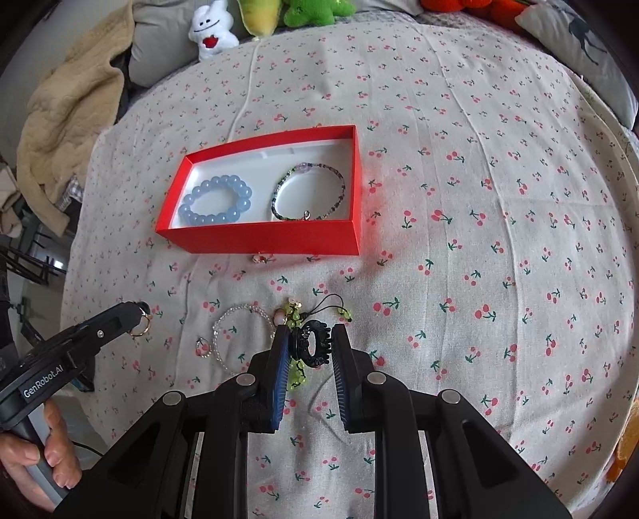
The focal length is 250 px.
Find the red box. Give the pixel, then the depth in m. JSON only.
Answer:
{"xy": [260, 242], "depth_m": 0.195}

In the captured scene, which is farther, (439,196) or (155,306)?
(155,306)

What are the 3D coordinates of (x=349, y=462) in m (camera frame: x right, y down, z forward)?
(0.027, 0.142, 0.137)

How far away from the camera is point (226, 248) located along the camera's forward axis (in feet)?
0.722

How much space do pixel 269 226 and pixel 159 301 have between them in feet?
0.552

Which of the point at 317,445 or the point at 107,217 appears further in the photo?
the point at 107,217

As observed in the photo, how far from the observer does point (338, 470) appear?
13.7cm

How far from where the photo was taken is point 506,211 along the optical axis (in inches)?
6.51

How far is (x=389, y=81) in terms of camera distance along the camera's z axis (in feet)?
0.817

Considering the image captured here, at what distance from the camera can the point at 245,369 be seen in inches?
7.46

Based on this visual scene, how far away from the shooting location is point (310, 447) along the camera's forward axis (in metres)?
0.147

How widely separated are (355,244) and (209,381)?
17.3 cm

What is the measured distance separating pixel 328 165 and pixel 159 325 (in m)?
0.234

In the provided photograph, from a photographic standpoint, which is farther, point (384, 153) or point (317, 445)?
point (384, 153)

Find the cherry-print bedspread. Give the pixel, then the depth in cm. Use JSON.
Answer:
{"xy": [499, 200], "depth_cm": 17.0}

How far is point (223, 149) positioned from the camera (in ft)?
0.695

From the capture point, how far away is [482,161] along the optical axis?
0.185m

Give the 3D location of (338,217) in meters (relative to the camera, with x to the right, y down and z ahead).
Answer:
(0.018, -0.036, 0.168)

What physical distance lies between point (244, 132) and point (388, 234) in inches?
8.91
